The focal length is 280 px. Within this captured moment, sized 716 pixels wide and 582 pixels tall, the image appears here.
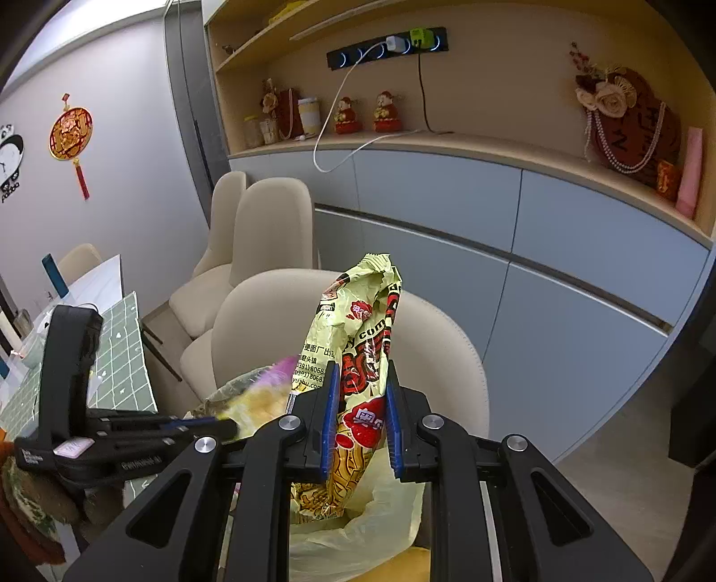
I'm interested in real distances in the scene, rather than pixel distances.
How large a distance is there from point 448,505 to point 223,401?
0.276m

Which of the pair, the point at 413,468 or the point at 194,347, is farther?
the point at 194,347

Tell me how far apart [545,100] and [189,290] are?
1562mm

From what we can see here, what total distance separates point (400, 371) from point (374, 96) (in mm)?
919

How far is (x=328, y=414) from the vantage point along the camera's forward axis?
0.292 ft

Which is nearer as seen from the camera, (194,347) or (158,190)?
(194,347)

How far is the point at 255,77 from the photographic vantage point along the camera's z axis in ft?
3.126

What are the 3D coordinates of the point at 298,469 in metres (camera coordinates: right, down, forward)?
(-0.017, 0.046, 0.065)

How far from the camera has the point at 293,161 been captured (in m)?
0.801

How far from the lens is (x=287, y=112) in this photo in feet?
3.367

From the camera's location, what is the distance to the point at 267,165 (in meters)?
0.912

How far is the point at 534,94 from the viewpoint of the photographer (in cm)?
44.9

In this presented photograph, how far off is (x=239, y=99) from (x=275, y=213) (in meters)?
0.806

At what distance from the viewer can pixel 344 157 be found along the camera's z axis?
655mm

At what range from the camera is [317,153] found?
0.710 meters

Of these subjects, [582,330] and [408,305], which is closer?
[408,305]

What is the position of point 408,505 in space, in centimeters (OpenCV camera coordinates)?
(3.7, 15.4, 16.5)

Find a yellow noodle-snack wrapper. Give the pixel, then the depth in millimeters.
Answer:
(362, 322), 131 millimeters
